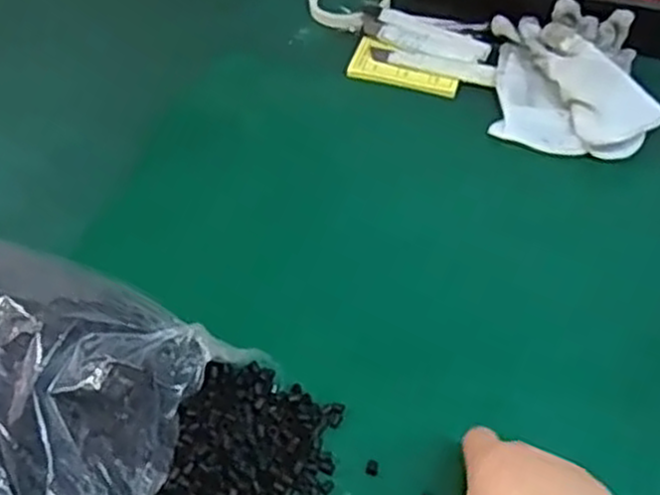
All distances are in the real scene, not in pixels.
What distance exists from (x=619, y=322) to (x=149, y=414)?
0.323 metres

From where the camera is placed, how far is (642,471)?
50.2 cm

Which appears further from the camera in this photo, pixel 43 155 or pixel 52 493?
pixel 43 155

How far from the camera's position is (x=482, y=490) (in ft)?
1.424

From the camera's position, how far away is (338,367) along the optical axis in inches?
21.81

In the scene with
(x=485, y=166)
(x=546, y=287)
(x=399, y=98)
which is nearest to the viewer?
(x=546, y=287)

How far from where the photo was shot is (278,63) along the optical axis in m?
0.790

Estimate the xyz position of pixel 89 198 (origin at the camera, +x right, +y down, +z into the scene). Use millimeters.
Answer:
(-205, -42, 647)

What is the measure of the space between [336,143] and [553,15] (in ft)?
0.807

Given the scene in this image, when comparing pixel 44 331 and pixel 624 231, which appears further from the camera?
pixel 624 231

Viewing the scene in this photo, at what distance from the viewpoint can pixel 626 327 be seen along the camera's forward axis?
21.72 inches

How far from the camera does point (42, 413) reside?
449 mm

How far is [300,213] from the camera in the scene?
64.8cm

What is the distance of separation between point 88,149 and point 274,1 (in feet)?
1.022

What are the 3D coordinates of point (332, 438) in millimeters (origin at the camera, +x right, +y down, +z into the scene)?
(1, 127, 520)

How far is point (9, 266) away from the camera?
53.4cm

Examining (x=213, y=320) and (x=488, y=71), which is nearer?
(x=213, y=320)

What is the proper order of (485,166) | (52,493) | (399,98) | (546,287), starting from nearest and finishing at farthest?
(52,493) < (546,287) < (485,166) < (399,98)

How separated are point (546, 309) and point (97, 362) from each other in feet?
1.025

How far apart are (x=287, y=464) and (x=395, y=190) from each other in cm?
26.5

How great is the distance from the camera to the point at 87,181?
26.07 inches

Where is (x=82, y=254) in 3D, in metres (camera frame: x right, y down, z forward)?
(-0.194, 0.006, 0.593)

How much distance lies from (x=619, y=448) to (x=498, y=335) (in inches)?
4.09
